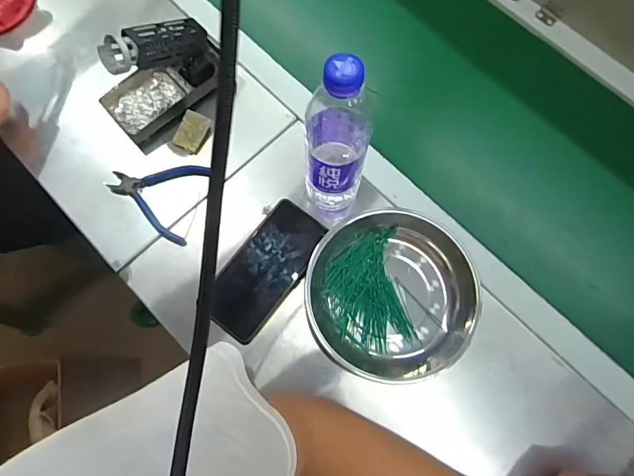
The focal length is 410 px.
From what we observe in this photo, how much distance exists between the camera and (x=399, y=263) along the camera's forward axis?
0.500 m

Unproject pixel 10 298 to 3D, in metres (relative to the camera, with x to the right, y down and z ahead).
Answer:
(-0.877, 0.174, 1.187)

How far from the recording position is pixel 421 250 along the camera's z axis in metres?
0.491

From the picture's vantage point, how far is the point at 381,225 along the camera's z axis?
0.507 meters

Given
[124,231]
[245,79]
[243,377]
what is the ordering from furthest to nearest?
[245,79] → [124,231] → [243,377]

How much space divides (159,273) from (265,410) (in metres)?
0.255

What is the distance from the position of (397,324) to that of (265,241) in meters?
0.182

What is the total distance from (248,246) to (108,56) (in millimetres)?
261

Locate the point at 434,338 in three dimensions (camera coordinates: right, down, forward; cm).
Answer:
(13.3, 11.4, 46.9)

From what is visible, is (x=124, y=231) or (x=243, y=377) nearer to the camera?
(x=243, y=377)

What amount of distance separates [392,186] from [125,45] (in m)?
0.343

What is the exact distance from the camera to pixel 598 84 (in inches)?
22.66

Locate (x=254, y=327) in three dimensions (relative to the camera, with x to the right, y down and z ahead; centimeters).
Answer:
(-7.1, 10.2, 47.5)

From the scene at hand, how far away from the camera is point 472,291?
0.462 metres

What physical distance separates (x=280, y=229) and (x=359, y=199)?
0.110 metres

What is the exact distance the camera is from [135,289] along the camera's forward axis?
49.2 centimetres

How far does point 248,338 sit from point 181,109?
1.000ft

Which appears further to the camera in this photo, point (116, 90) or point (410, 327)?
point (116, 90)

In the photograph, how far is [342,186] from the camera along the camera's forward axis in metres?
0.445

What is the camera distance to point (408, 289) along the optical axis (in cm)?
49.0

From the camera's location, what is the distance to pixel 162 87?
1.802 feet

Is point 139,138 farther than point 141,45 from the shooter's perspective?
Yes

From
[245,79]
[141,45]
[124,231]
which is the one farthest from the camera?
[245,79]
